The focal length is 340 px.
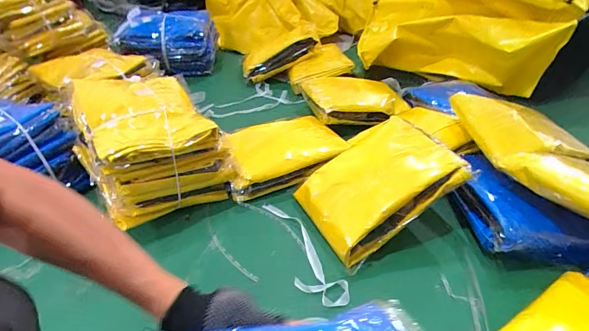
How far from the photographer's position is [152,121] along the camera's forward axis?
0.786 metres

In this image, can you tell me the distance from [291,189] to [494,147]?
1.673 feet

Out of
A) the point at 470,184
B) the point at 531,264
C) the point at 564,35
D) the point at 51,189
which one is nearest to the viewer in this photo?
the point at 51,189

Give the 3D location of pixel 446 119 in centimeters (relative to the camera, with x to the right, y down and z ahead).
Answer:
(40.1, -12.3, 91.2)

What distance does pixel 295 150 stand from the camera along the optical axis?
909mm

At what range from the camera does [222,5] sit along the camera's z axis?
1.802 m

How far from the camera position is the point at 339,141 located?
0.936 meters

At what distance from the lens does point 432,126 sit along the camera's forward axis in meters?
0.915

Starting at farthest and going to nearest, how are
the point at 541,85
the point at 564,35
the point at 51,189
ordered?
the point at 541,85 > the point at 564,35 > the point at 51,189

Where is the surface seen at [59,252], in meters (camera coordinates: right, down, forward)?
(-0.226, 0.084, 0.332)

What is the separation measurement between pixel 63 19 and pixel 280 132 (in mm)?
989

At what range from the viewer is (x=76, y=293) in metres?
0.667

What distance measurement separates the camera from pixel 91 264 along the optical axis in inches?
13.36

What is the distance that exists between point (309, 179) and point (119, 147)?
1.370ft

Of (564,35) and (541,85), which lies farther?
(541,85)

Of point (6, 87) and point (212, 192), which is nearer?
point (212, 192)

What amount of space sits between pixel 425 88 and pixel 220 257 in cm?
91.9

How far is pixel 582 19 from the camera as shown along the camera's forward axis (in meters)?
1.031

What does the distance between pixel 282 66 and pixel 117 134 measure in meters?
0.760

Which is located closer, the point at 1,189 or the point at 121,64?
the point at 1,189

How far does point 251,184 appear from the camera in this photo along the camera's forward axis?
0.844 meters

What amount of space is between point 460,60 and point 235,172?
997 millimetres

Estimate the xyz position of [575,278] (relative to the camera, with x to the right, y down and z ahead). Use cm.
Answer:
(50.4, 20.3, 61.8)
